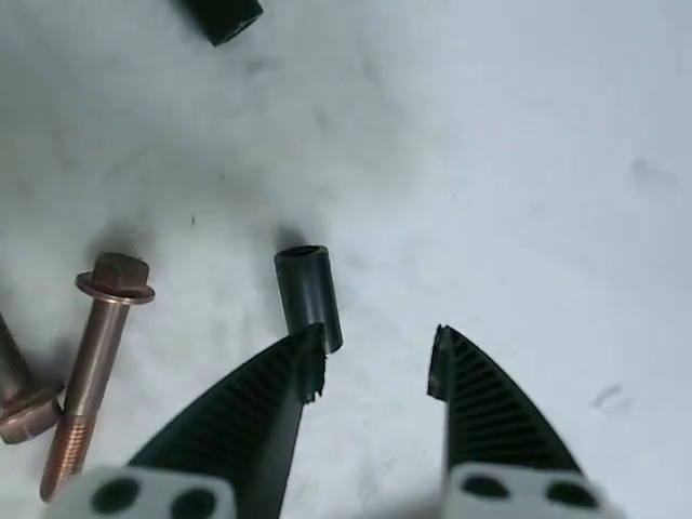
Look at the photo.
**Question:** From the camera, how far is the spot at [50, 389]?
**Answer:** 4.9 in.

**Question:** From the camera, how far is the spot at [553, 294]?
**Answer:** 7.9 in.

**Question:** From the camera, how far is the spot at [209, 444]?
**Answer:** 3.4 in.

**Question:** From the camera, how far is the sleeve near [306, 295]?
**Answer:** 5.5 in.

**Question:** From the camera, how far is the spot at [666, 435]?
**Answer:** 9.8 in.

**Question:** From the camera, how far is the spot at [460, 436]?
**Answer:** 3.5 in.

